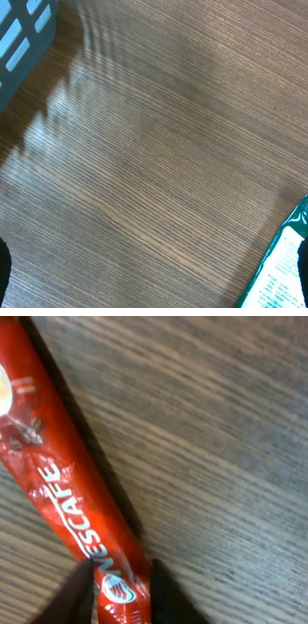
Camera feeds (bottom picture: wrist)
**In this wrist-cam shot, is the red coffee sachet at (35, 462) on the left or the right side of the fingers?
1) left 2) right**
1) left

